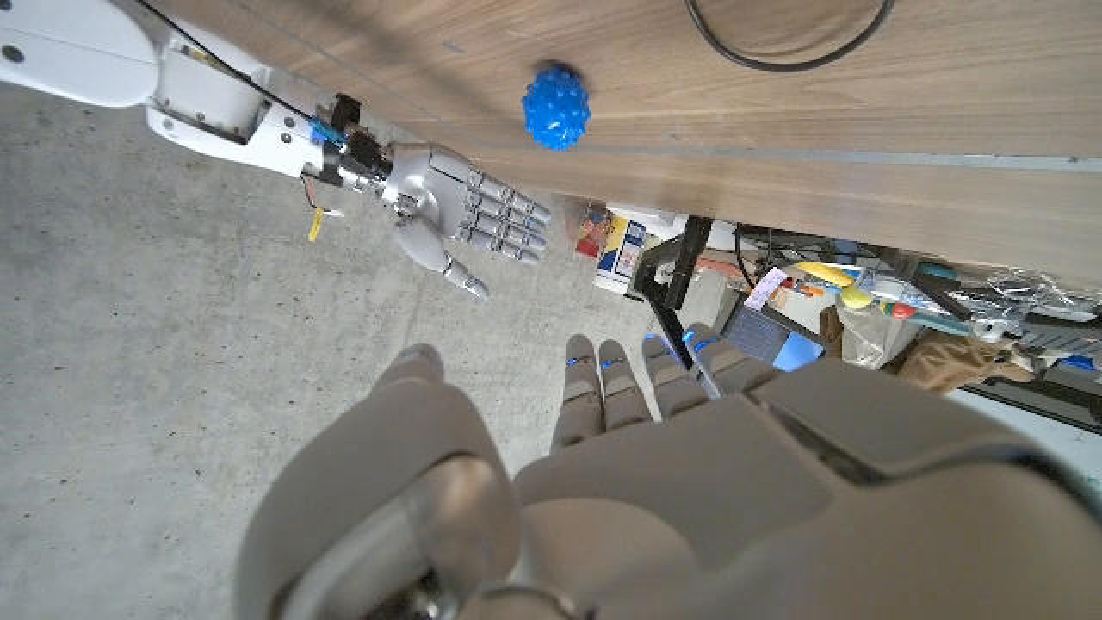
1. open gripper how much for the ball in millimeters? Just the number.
52
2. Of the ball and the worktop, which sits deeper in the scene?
ball
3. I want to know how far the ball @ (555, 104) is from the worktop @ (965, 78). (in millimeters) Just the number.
255
